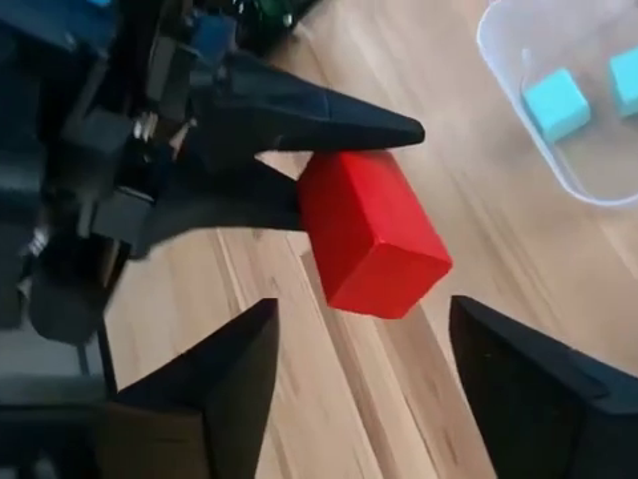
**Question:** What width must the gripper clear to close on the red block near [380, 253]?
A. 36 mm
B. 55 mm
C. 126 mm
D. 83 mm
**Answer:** A. 36 mm

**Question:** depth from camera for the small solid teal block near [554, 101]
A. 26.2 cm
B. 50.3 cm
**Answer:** A. 26.2 cm

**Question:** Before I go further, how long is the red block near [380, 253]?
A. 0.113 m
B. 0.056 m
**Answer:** B. 0.056 m

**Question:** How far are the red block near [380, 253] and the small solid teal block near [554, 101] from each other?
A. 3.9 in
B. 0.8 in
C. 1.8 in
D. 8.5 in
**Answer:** D. 8.5 in

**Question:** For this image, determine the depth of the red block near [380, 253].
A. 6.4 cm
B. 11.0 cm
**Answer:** B. 11.0 cm

